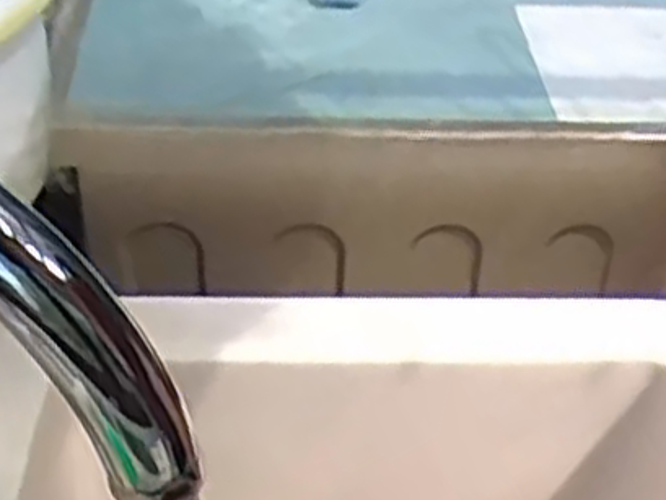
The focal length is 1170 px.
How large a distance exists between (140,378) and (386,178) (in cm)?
51.8

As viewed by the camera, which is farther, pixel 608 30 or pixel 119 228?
pixel 608 30

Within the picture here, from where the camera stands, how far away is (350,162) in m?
0.81

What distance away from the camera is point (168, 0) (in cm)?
92.6

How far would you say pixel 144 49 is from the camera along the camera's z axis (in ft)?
2.87

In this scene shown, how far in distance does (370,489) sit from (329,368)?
11.4cm

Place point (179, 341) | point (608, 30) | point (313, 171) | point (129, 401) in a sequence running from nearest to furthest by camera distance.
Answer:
1. point (129, 401)
2. point (179, 341)
3. point (313, 171)
4. point (608, 30)

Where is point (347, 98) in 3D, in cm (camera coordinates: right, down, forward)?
(1.1, -10.5, 81.7)

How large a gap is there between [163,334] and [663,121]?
1.221 feet

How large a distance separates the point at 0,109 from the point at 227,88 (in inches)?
13.27

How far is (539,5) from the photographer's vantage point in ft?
3.21

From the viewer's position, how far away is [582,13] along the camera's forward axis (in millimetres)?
974

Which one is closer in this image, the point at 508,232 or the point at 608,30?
the point at 508,232

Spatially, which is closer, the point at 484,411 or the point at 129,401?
the point at 129,401

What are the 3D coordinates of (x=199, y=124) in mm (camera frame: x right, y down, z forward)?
(-88, -83, 789)

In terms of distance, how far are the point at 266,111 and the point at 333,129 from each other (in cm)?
4.6

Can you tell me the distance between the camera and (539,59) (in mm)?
871

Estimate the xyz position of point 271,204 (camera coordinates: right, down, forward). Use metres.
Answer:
(-0.042, -0.031, 0.820)

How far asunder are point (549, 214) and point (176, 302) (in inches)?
10.88

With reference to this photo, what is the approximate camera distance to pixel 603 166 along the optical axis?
814 mm

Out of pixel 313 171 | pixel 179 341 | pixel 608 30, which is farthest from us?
pixel 608 30

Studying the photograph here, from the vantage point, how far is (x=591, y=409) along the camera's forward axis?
0.75 meters

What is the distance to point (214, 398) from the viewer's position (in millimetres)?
744
